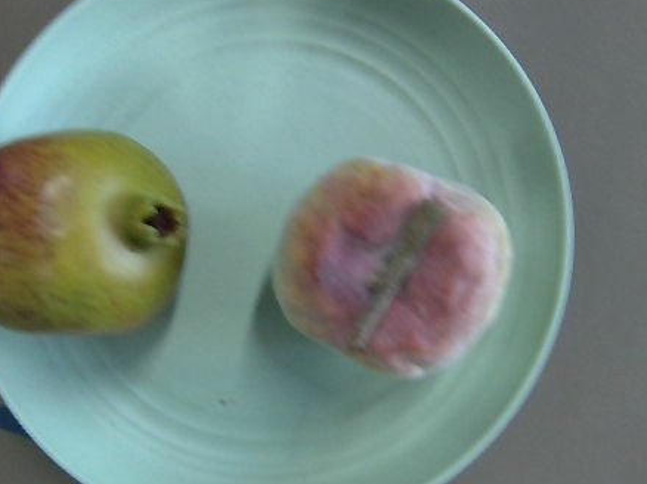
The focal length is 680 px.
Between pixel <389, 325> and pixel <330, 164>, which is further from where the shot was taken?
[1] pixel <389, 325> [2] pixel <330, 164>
2
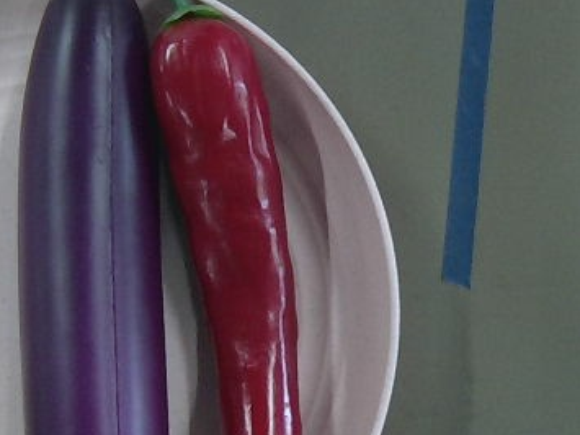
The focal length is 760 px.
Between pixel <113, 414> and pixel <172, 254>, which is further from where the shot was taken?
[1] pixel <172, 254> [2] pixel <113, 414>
1
